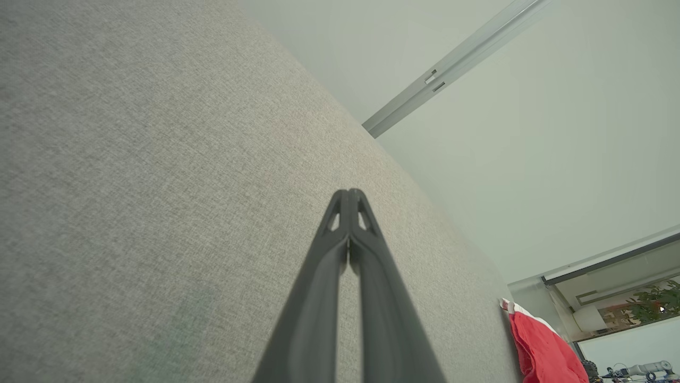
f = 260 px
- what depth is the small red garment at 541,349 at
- approximately 40.6 cm
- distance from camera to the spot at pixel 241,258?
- approximately 16.7 cm
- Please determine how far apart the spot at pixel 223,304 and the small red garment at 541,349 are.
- approximately 51.7 cm
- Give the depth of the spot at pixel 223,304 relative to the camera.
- approximately 14.7 cm
